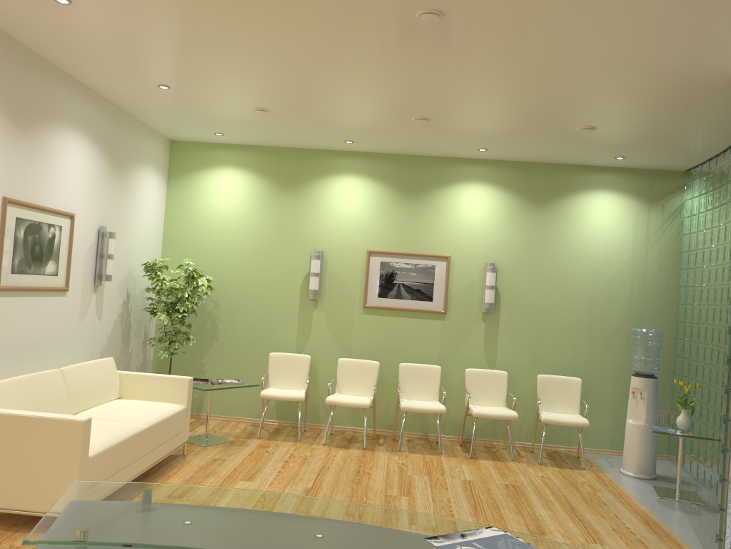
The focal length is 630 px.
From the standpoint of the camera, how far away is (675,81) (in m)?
4.55

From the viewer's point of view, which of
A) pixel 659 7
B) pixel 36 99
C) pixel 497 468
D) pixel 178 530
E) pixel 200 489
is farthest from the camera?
pixel 497 468

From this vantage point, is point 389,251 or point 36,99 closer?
point 36,99

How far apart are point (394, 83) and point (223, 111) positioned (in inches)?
80.1

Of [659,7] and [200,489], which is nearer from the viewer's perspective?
[200,489]

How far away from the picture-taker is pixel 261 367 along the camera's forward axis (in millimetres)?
7634

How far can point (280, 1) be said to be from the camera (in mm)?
3746

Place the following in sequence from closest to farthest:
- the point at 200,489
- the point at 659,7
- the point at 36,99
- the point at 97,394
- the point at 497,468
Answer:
the point at 200,489
the point at 659,7
the point at 36,99
the point at 97,394
the point at 497,468

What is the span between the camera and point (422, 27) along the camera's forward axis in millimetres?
3957

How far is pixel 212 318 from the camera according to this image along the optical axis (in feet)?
25.2

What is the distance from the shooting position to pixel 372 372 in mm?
7295

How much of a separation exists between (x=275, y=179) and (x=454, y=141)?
2252 mm

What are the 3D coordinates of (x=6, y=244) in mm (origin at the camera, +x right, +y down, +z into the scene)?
(-2698, -228, 4761)

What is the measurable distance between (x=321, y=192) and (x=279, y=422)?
9.22ft

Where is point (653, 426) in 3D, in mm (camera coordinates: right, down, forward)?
(2712, 1428, 5961)

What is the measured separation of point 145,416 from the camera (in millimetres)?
5241

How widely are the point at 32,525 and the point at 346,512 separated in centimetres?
350

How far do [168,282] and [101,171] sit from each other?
1.39m

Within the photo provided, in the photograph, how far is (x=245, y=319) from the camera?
7.67 m

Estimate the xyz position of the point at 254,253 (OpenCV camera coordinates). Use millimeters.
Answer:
(-1347, -256, 7684)

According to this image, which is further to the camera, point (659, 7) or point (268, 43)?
point (268, 43)

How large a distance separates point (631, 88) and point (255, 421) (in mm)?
5396

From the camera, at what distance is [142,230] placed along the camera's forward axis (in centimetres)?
716
